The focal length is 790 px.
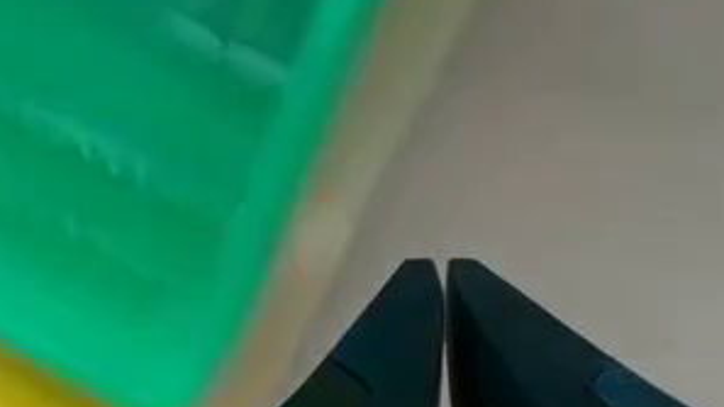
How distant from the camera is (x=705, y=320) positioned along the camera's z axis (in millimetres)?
224

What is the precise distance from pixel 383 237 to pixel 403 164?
0.078 ft

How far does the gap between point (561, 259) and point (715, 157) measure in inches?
2.02

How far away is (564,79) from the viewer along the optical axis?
214 millimetres

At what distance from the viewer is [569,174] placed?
0.727ft

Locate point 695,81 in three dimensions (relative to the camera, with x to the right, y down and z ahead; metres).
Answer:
(0.089, -0.032, 0.205)

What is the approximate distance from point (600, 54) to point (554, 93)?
0.053 feet

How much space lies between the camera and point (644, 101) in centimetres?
21.0

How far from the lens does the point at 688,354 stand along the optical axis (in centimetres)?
22.8

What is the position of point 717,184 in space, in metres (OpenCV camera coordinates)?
(0.097, -0.005, 0.211)

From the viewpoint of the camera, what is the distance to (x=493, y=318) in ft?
0.28

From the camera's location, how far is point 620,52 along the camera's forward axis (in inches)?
8.17

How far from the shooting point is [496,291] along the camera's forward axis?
0.09 meters

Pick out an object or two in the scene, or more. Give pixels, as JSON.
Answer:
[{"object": "green basket", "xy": [23, 25]}]
